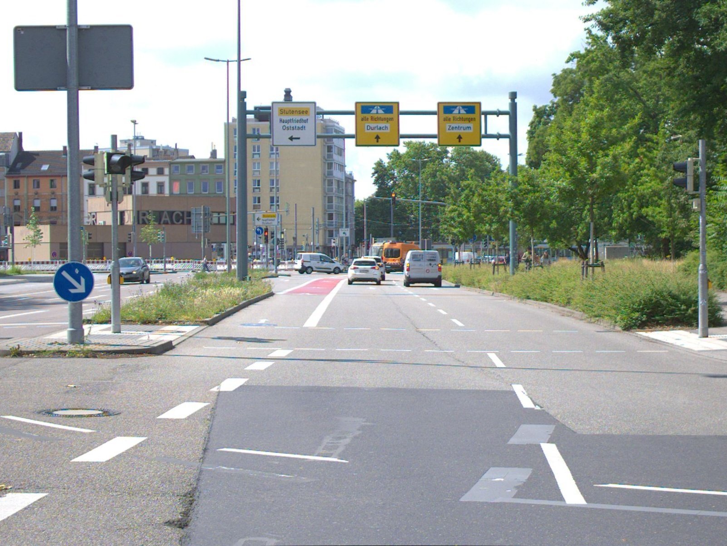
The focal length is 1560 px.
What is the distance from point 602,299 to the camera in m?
34.4

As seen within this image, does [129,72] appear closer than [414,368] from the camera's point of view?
No

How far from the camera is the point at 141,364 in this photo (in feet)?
65.2

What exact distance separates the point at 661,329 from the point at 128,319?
995cm

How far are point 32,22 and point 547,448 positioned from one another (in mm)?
13781

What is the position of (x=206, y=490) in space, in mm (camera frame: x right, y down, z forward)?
(-984, 1350, 9746)

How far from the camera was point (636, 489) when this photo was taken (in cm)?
985

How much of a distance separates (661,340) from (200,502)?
59.7ft

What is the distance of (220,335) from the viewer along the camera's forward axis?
2674cm

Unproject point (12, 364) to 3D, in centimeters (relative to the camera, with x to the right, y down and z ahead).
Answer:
(-444, 114, 1975)

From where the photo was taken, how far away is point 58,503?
910 cm

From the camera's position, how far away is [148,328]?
1083 inches

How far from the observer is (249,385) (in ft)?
56.8

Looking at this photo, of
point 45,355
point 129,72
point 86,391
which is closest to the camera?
point 86,391

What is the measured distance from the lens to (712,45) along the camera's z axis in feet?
180

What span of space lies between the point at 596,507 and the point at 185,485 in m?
2.62

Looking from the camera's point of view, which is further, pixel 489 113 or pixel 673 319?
pixel 489 113

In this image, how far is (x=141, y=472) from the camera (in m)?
10.3

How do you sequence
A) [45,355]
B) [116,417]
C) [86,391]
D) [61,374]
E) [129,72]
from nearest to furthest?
[116,417] < [86,391] < [61,374] < [45,355] < [129,72]

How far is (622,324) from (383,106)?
101ft

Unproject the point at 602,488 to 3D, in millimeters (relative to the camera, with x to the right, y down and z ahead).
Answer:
(1515, 1360, 9869)

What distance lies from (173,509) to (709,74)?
44.1 meters

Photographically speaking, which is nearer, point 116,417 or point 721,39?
point 116,417
